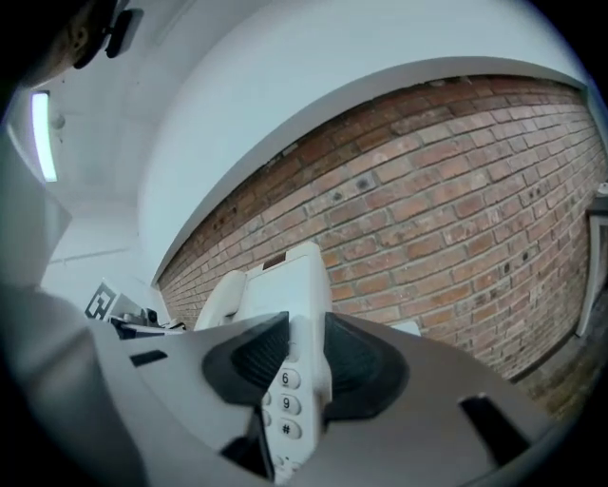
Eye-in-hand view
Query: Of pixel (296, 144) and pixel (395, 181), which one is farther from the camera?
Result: I'd go with pixel (296, 144).
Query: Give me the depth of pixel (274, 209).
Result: Depth: 549 mm.
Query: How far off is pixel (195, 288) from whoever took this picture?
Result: It's roughly 958 mm from the lens.
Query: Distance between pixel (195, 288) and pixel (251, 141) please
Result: About 1144 mm apart.
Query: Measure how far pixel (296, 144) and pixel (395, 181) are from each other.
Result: The distance is about 369 mm.
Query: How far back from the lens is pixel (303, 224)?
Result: It's about 503 mm away.
